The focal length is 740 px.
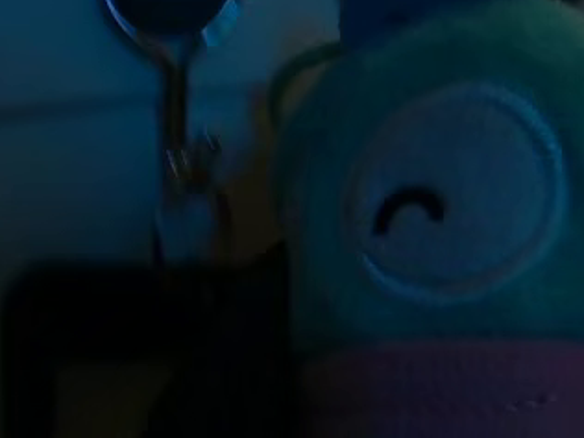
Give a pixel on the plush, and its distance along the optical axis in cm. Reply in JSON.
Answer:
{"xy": [486, 278], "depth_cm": 7.1}

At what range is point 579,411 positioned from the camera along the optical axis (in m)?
0.066

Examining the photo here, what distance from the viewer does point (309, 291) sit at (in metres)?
0.079

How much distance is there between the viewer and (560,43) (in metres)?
0.075

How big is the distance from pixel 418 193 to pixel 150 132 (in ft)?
0.213

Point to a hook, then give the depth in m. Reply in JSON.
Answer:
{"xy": [172, 19], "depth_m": 0.123}

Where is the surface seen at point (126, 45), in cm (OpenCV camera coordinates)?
(-2.6, -2.8, 12.1)

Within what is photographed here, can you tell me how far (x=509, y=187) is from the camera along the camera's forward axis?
0.233 ft

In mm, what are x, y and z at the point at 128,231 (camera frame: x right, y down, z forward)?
(-27, 2, 129)

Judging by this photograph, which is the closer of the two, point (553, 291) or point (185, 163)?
point (553, 291)

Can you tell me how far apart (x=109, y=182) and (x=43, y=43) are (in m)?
0.024

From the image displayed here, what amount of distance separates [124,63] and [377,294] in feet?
0.221

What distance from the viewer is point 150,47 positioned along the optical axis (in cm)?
12.3

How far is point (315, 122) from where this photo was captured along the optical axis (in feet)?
0.273

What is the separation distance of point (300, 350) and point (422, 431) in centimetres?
1.7

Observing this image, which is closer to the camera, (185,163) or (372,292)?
(372,292)

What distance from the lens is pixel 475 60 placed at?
75 millimetres

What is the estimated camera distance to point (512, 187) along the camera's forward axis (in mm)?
71
